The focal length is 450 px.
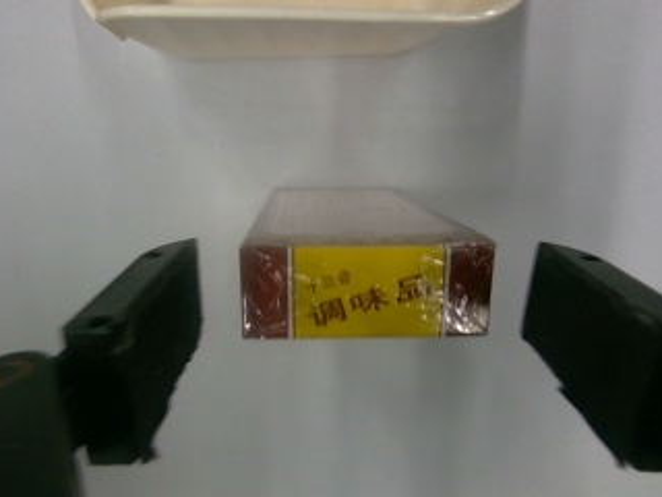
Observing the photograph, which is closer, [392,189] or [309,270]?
[309,270]

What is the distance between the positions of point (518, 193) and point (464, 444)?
14.2cm

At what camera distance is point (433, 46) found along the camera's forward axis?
0.207 metres

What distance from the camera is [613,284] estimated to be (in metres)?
0.081

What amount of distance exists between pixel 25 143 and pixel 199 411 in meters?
0.159

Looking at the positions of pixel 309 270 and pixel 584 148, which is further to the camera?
pixel 584 148

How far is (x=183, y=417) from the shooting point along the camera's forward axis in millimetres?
241

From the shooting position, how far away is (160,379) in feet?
0.259

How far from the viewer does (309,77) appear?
0.677 ft

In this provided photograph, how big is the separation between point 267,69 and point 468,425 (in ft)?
0.705

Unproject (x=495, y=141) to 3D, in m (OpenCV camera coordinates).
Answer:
(0.079, -0.051, 0.218)

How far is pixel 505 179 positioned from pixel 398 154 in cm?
5.5

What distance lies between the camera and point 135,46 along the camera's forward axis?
199mm

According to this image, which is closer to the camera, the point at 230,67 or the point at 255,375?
the point at 230,67

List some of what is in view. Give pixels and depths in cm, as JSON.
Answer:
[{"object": "box", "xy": [367, 274], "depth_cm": 10.3}]

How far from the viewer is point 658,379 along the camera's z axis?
0.070 m

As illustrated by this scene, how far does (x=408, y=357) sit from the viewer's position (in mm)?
241

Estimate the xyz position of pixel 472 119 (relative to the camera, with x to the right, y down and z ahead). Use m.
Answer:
(0.067, -0.062, 0.215)
